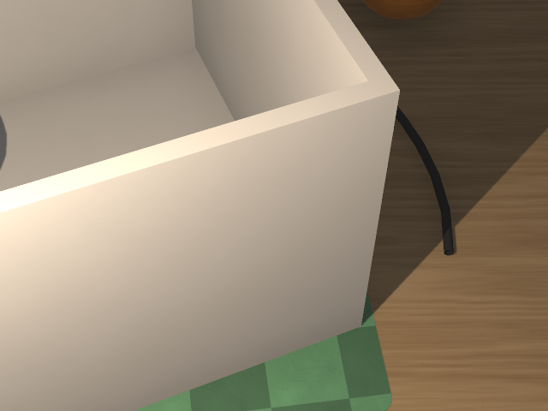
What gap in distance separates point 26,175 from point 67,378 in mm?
217

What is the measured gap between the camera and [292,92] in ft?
1.842

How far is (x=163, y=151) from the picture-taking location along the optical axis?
0.416m

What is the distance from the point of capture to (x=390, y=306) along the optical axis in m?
0.625

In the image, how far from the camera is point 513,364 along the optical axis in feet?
1.967

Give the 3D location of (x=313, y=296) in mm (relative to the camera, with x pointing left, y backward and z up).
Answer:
(-24, -559, -55)

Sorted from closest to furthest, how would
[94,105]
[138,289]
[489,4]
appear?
[138,289] → [94,105] → [489,4]

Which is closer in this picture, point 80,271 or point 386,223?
point 80,271

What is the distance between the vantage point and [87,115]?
0.724 metres

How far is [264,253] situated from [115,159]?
118 millimetres

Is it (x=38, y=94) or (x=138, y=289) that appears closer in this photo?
(x=138, y=289)

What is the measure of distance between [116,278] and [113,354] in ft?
0.232

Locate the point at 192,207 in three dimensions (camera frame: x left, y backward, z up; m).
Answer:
(0.039, -0.445, -0.001)

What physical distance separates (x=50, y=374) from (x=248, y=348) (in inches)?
4.94

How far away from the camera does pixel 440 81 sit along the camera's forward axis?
75.4 cm

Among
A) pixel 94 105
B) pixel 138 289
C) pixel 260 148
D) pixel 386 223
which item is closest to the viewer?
pixel 260 148

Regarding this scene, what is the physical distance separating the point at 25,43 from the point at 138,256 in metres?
0.307

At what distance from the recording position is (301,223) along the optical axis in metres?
0.494

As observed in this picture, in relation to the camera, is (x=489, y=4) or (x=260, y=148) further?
(x=489, y=4)

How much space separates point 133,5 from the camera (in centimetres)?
71.3

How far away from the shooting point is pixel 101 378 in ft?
1.746

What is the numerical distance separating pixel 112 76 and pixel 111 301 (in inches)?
12.40

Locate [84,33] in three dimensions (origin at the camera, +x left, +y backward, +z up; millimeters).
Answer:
(145, -715, 131)
